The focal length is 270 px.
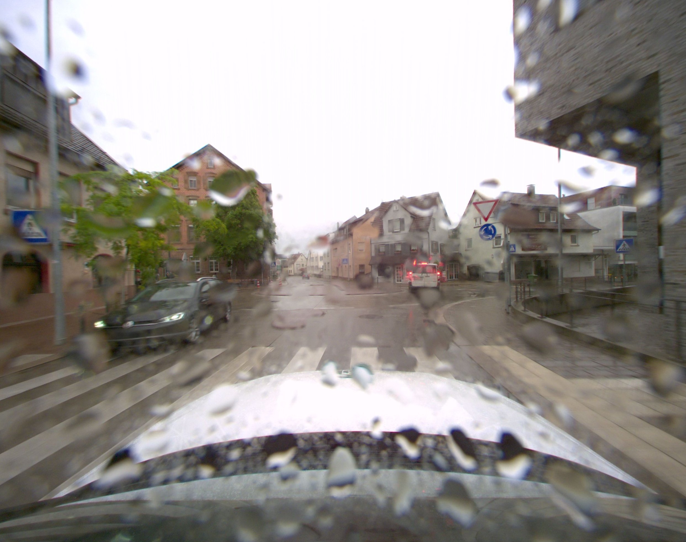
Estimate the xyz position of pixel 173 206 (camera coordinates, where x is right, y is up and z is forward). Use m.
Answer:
(-6.50, 2.44, 10.29)

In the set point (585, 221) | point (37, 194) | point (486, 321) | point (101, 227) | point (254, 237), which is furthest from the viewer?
point (585, 221)

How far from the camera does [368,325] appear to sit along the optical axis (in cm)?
724

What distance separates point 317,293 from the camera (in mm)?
15487

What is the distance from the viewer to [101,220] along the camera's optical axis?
25.5 ft

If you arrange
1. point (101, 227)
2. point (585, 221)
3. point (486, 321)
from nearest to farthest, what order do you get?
point (486, 321)
point (101, 227)
point (585, 221)

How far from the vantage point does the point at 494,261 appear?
1115 inches

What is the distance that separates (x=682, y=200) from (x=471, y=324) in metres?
4.63

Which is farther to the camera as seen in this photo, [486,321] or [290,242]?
[290,242]

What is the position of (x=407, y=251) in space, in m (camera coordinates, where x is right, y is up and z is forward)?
(7.02, 2.04, 28.74)

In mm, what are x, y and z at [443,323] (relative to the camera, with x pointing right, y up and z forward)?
(2623, -1350, 6997)

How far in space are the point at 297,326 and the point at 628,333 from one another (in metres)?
10.1

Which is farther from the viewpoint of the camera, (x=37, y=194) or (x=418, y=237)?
(x=418, y=237)

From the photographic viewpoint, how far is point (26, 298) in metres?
9.35

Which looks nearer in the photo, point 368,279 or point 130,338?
point 130,338

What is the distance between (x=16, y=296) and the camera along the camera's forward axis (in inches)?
356

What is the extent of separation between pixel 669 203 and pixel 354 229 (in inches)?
1365

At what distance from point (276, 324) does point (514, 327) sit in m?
6.04

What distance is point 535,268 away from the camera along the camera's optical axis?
102ft

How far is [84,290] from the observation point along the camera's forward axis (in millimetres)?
11829

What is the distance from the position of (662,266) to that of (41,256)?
18274mm

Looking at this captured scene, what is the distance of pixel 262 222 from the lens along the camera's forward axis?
100 ft

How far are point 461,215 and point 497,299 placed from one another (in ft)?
16.5
